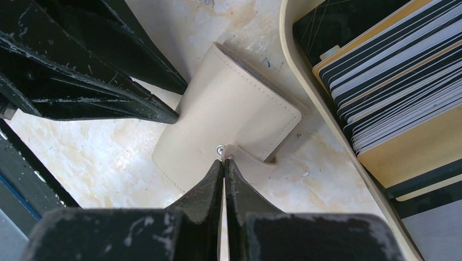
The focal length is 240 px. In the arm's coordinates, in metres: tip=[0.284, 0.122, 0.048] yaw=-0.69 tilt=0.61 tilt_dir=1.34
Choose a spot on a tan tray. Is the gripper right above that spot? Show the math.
Tan tray: at (322, 110)
Going straight down, the gripper lands at: (239, 144)
Error right in the image ~ 0.052 m
Error up in the image ~ 0.043 m
Image right, in the arm's axes = (cos(yaw), sin(yaw)) = (cos(-0.69), sin(-0.69)) = (0.771, -0.637)
Image up, in the arm's axes = (-sin(yaw), cos(yaw)) = (0.637, 0.771)
Move = error right * image right + error up * image up = 0.052 * (0.771, -0.637) + 0.043 * (0.637, 0.771) = (0.067, 0.000) m
Target = tip + move = (0.284, 0.122) + (0.067, 0.000) = (0.351, 0.122) m
Length of the move = sqrt(0.067**2 + 0.000**2) = 0.067 m
Lined up (within 0.02 m)? 0.067 >= 0.02, so no
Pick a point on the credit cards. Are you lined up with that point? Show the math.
Credit cards: at (392, 76)
Going straight down, the gripper lands at: (239, 144)
Error right in the image ~ 0.082 m
Error up in the image ~ 0.057 m
Image right, in the arm's axes = (cos(yaw), sin(yaw)) = (cos(-0.69), sin(-0.69)) = (0.771, -0.637)
Image up, in the arm's axes = (-sin(yaw), cos(yaw)) = (0.637, 0.771)
Move = error right * image right + error up * image up = 0.082 * (0.771, -0.637) + 0.057 * (0.637, 0.771) = (0.100, -0.008) m
Target = tip + move = (0.284, 0.122) + (0.100, -0.008) = (0.384, 0.114) m
Length of the move = sqrt(0.100**2 + (-0.008)**2) = 0.100 m
Lined up (within 0.02 m)? 0.100 >= 0.02, so no
